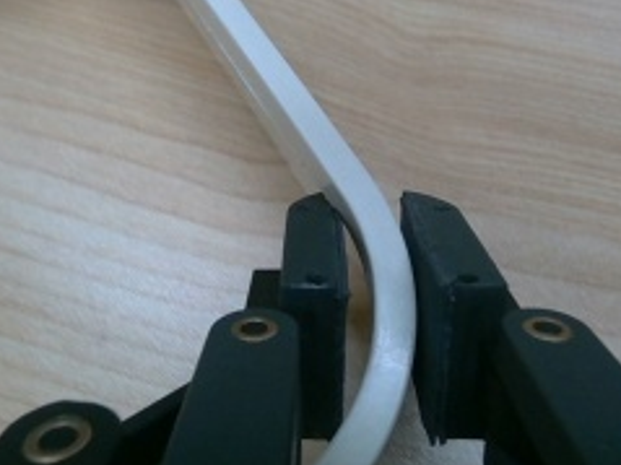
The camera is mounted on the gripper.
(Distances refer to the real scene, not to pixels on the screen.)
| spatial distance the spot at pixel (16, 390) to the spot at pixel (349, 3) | 127 mm |
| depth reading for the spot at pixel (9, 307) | 120 mm |
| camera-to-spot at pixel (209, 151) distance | 137 mm |
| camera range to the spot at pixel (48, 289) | 122 mm |
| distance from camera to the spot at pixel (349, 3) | 158 mm |
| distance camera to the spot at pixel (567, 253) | 126 mm |
